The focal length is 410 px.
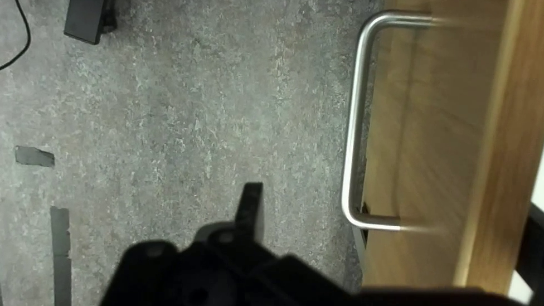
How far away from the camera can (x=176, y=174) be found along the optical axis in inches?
44.21

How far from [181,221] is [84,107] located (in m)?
0.398

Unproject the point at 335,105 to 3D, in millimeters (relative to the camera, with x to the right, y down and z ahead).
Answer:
(160, -121, 1024)

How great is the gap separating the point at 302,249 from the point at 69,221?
666 mm

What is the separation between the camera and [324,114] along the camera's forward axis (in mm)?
1035

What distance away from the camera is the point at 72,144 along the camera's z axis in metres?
1.109

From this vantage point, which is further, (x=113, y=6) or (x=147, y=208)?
(x=147, y=208)

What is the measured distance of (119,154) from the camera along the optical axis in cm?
111.1

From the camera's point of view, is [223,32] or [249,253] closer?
[249,253]

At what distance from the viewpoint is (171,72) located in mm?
1029

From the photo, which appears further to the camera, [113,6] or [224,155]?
[224,155]

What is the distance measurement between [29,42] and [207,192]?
1.879 ft

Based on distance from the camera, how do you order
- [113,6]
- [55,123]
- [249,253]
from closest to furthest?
1. [249,253]
2. [113,6]
3. [55,123]

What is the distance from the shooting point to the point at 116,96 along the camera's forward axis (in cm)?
105.7

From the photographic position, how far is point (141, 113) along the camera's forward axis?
1.070m

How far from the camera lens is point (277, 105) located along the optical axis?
1.038 m

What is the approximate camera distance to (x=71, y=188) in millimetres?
1153

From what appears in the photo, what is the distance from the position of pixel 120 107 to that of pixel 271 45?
0.422m

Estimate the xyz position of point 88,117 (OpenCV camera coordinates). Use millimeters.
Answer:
(-473, -91, 1081)

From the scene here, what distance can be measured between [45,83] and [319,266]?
0.886 m

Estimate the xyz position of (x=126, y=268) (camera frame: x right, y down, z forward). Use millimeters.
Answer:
(-36, 29, 104)

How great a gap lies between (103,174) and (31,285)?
0.448 m

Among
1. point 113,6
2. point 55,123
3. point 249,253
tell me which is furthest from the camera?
point 55,123
